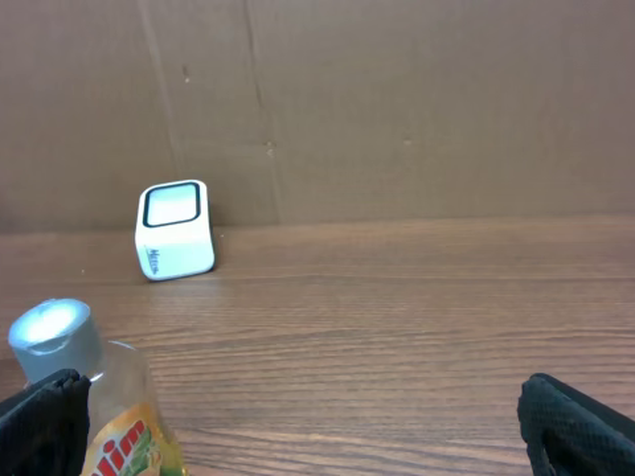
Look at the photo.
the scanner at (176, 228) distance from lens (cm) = 52.2
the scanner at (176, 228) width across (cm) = 8.9
